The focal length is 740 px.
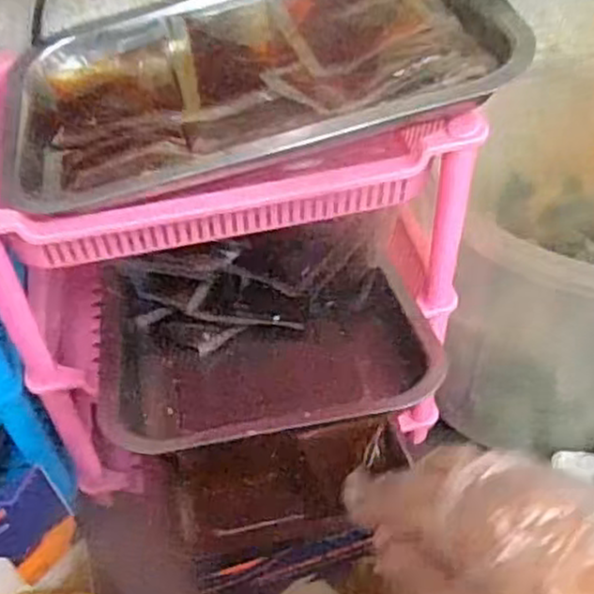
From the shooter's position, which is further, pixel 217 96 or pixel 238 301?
pixel 238 301

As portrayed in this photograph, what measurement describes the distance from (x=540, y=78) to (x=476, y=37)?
7.83 inches

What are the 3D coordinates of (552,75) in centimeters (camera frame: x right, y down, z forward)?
(20.7, -17.9, 64.1)

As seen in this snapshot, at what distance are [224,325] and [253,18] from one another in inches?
8.27

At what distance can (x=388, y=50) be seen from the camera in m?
0.473

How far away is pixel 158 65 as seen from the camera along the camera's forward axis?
1.711 feet

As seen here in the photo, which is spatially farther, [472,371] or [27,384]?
[472,371]

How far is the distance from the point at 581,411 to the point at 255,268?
0.279 m

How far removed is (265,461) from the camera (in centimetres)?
55.3

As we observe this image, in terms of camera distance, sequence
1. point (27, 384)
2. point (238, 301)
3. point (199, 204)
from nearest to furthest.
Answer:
1. point (199, 204)
2. point (27, 384)
3. point (238, 301)

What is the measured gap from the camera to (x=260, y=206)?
445 mm

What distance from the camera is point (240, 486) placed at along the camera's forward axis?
547 millimetres

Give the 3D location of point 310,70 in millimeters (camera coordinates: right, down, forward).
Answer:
(7, -138, 477)

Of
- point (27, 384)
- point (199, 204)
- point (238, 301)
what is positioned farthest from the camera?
point (238, 301)

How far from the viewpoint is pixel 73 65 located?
525mm

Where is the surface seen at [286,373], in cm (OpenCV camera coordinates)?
(-0.7, 5.1, 49.6)

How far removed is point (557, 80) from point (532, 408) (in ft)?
0.894

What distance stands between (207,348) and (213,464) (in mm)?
101

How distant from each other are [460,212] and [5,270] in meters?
0.281

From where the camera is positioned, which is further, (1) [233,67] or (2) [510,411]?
(2) [510,411]

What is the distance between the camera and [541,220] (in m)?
0.751

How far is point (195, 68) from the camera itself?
516 millimetres

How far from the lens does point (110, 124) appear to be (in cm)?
48.6
